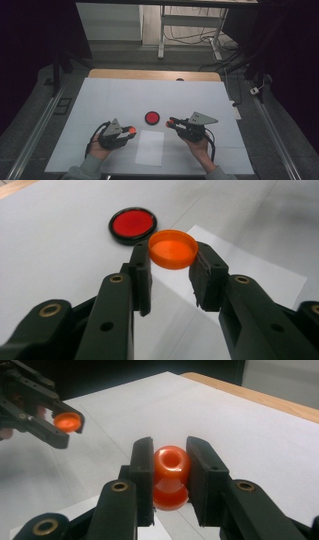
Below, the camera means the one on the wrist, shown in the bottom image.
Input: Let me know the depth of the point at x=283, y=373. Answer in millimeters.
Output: It's 1504 mm away.
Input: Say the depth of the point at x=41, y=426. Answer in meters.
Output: The point at x=41, y=426 sits about 0.192 m away.
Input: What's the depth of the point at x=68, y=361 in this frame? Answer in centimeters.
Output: 61.2 cm from the camera.
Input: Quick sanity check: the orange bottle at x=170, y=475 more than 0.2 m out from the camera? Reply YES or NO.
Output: NO
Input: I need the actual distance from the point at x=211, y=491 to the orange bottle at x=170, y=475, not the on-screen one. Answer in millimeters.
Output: Close to 21 mm.
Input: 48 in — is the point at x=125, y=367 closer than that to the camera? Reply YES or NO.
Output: YES
